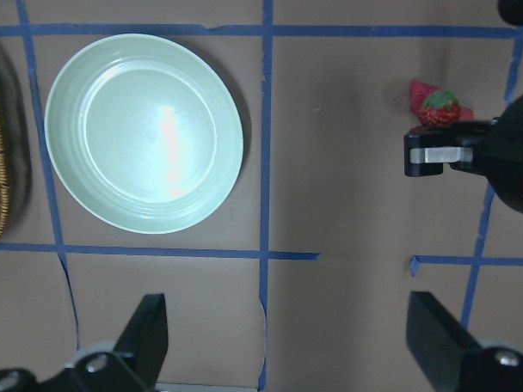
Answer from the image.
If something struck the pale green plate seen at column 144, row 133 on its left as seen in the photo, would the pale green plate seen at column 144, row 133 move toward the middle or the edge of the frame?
the middle
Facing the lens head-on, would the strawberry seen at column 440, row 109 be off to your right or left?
left
